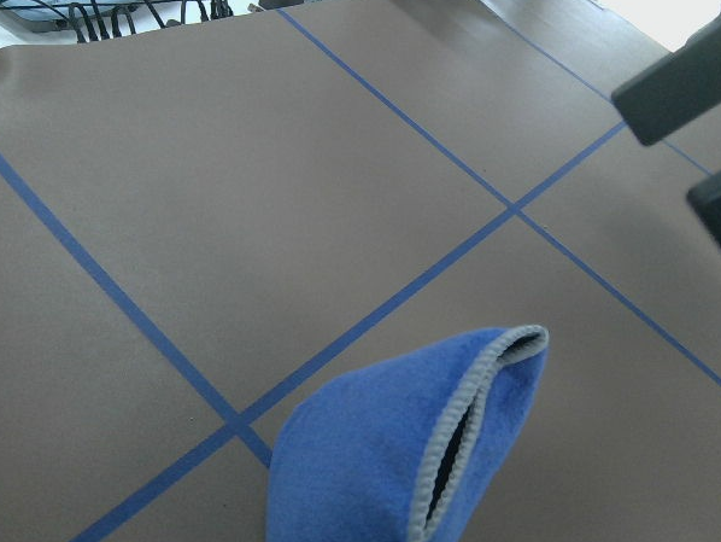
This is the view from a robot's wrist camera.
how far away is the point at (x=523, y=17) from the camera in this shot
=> 38.8 inches, roughly.
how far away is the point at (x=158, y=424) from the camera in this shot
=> 13.9 inches, roughly.
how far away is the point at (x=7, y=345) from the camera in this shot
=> 13.9 inches, roughly.
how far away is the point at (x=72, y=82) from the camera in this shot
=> 20.5 inches, roughly.
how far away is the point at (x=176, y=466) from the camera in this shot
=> 13.4 inches, roughly.
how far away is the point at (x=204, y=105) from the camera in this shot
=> 22.0 inches, roughly.
